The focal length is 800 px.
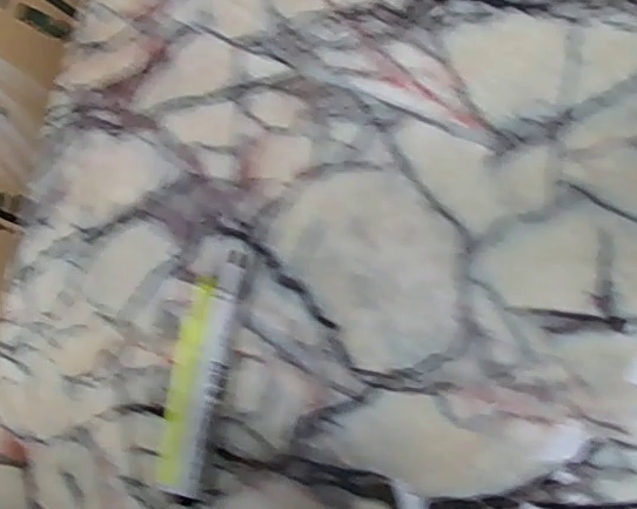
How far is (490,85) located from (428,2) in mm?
68

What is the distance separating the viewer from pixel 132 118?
22.29 inches

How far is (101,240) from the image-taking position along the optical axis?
556 millimetres

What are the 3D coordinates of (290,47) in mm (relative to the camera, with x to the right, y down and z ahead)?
(-17, -118, 444)

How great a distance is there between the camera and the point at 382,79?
383 millimetres

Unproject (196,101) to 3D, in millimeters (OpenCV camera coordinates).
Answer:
(-80, -98, 505)

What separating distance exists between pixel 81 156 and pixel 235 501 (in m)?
0.34

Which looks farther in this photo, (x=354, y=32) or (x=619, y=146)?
(x=354, y=32)

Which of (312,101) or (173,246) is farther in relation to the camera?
(173,246)

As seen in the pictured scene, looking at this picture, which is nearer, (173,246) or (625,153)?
(625,153)

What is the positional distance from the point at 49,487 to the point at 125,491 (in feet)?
0.36

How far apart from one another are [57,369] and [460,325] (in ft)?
1.18

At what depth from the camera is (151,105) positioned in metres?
0.55

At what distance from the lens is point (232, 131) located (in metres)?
0.47

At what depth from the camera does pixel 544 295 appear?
290 mm

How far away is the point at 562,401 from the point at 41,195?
1.708ft

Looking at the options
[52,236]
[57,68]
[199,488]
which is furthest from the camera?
[57,68]

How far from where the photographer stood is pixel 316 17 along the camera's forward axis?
1.424 feet

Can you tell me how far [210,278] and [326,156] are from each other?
0.309 feet

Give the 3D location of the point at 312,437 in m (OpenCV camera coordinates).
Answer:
(-0.004, 0.084, 0.359)

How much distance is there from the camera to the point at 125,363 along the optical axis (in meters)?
0.49

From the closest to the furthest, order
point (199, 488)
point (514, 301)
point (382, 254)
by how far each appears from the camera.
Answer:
point (514, 301)
point (382, 254)
point (199, 488)

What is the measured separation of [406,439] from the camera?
1.051 ft
